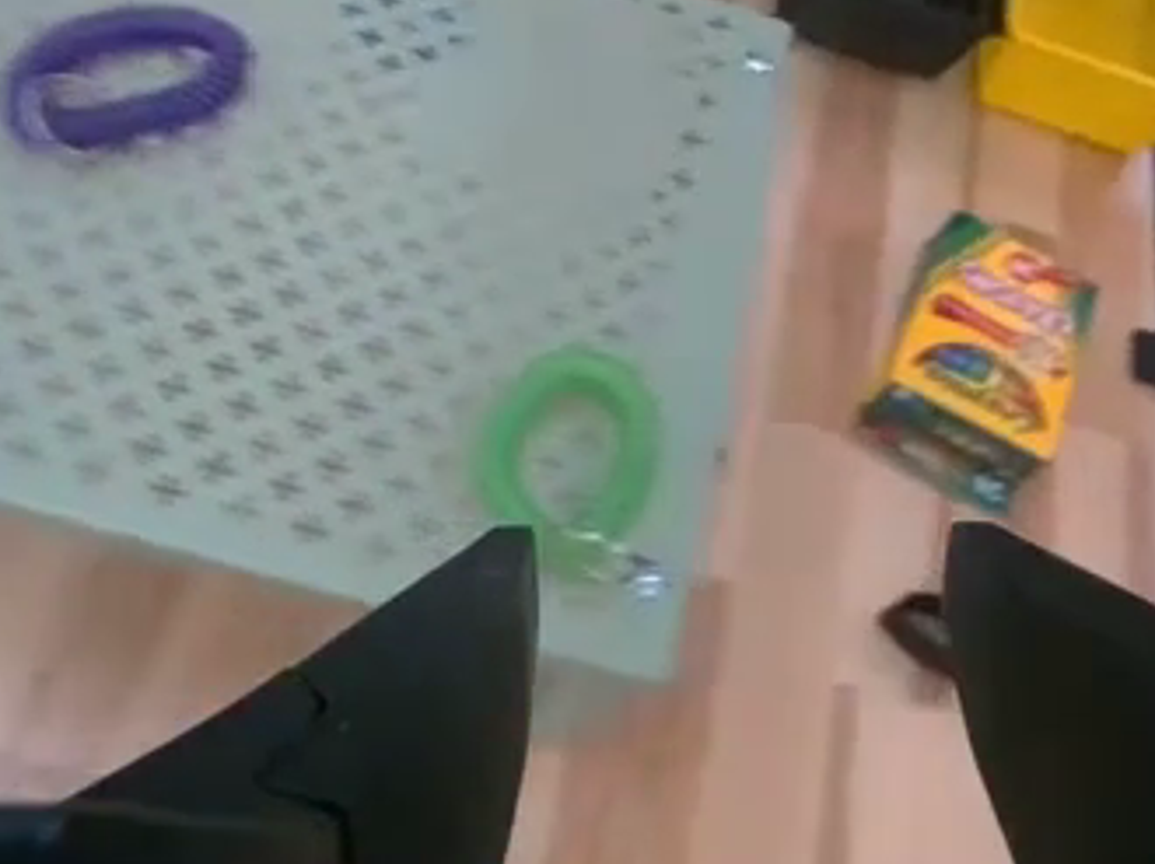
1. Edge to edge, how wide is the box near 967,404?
Around 7.5 cm
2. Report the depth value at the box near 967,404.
Around 44.9 cm
